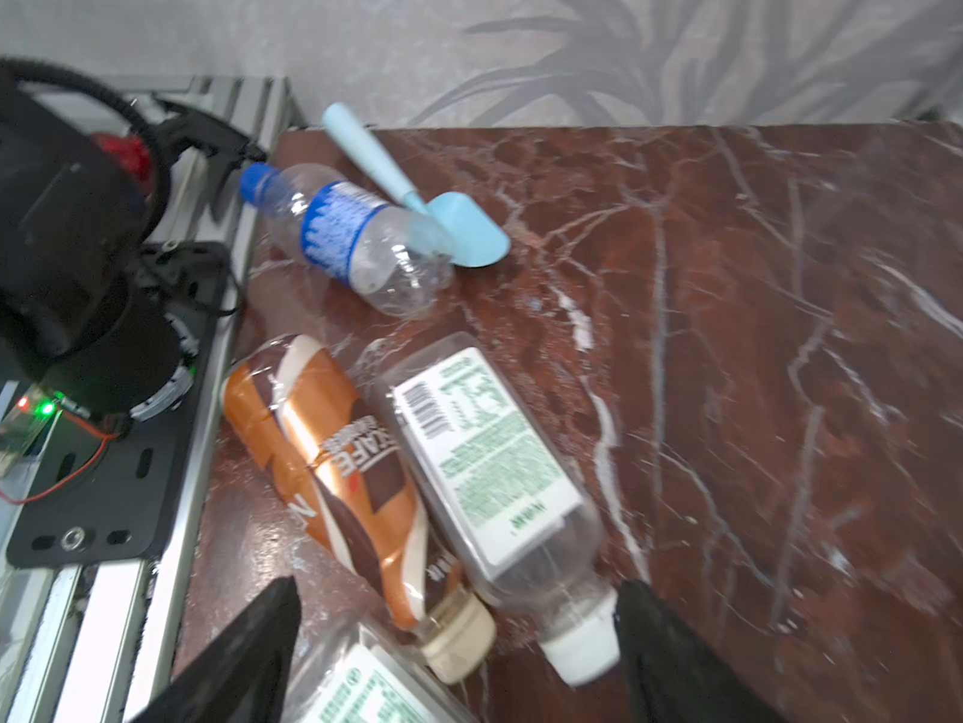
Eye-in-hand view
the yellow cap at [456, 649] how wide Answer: 2.1 centimetres
